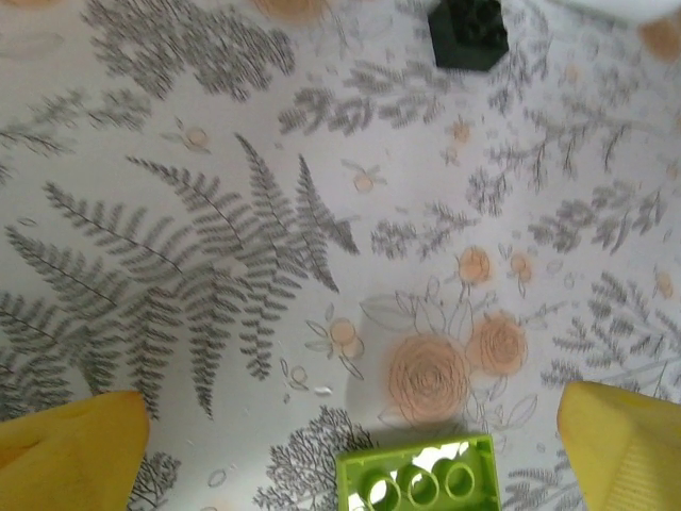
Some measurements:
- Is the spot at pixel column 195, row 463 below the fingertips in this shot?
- Yes.
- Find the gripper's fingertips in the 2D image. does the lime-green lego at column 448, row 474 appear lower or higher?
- Lower.
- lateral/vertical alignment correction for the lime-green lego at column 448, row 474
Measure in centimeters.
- 3.8 cm to the right, 7.2 cm down.
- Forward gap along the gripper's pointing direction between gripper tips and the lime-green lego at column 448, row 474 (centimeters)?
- 3.6 cm.
